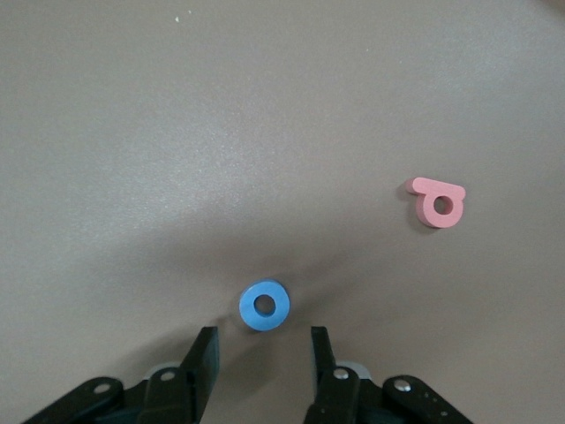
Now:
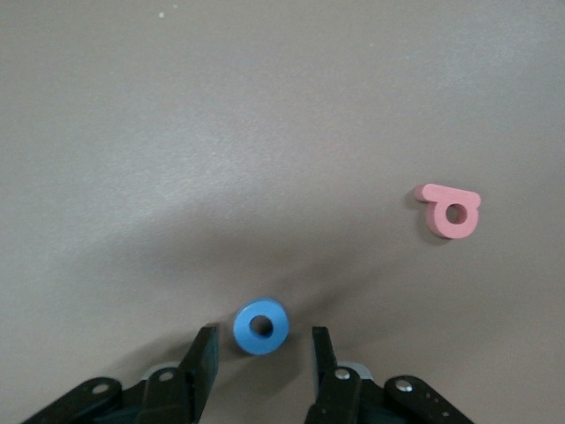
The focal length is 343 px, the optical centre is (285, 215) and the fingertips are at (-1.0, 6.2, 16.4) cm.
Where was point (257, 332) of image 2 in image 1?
[261, 310]
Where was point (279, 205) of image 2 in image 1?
[282, 194]
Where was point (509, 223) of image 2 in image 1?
[492, 215]
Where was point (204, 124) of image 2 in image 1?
[214, 119]
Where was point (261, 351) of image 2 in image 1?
[265, 327]
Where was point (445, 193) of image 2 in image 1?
[433, 186]
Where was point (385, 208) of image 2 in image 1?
[378, 199]
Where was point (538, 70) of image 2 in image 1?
[519, 76]
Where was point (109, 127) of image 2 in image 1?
[128, 121]
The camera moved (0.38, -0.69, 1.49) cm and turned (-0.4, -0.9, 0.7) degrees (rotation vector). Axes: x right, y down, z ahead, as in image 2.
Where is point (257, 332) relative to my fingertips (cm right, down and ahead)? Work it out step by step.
In image 1: (261, 310)
Lens distortion: small
Corrected for the turn = (261, 310) rotated by (0.4, 0.9, -0.7) degrees = (268, 308)
Shift in y = 308 - 332 = -24 px
Pixels from centre = 308 - 215 = 93 px
Depth = (focal length * move down - pixels from centre * move ahead) / shift = (343 * (-0.69) - 93 * 1.49) / (-24) = (-236.67 - 138.57) / (-24) = -375.24 / (-24) = 15.6 cm
Right of the camera = (x - centre x) * depth / focal length = (257 - 285) * 15.6 / 343 = -1.3 cm
Down from the camera = (y - centre y) * depth / focal length = (332 - 215) * 15.6 / 343 = 5.3 cm
Offset = (right, down, depth) - fingertips = (-1.3, 5.3, 15.6) - (-1.0, 6.2, 16.4) = (-0.3, -0.9, -0.8) cm
Would the fingertips close on that exact spot? yes
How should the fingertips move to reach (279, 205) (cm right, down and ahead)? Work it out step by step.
In image 1: (282, 194)
Lens distortion: small
Corrected for the turn = (282, 194) rotated by (0.4, 0.9, -0.7) degrees = (287, 192)
Shift in y = 192 - 205 = -13 px
Pixels from centre = 192 - 215 = -23 px
Depth = (focal length * move down - pixels from centre * move ahead) / shift = (343 * (-0.69) - (-23) * 1.49) / (-13) = (-236.67 - (-34.27)) / (-13) = -202.4 / (-13) = 15.6 cm
Right of the camera = (x - centre x) * depth / focal length = (279 - 285) * 15.6 / 343 = -0.3 cm
Down from the camera = (y - centre y) * depth / focal length = (205 - 215) * 15.6 / 343 = -0.5 cm
Offset = (right, down, depth) - fingertips = (-0.3, -0.5, 15.6) - (-1.0, 6.2, 16.4) = (0.7, -6.7, -0.8) cm
Would the fingertips close on that exact spot? no
